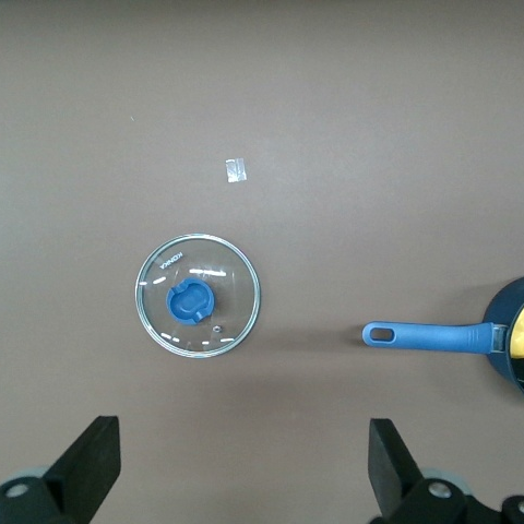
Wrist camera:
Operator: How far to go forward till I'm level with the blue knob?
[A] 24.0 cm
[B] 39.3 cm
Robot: [B]
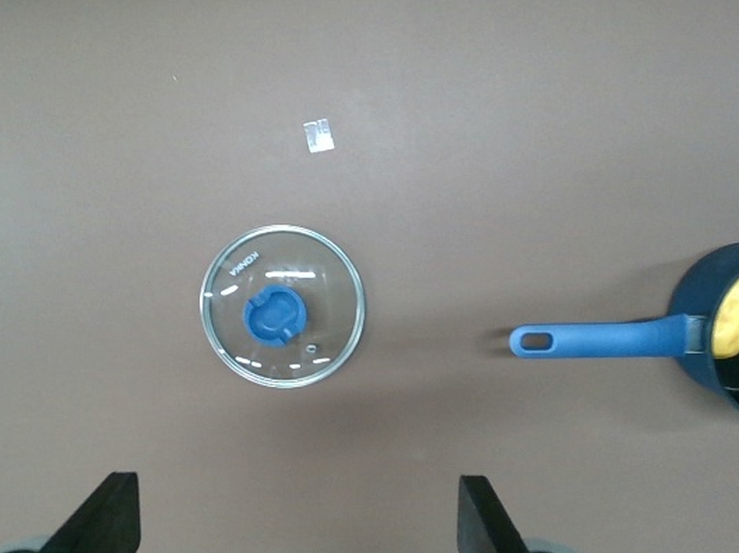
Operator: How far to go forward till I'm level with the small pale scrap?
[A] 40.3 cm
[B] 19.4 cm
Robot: [A]
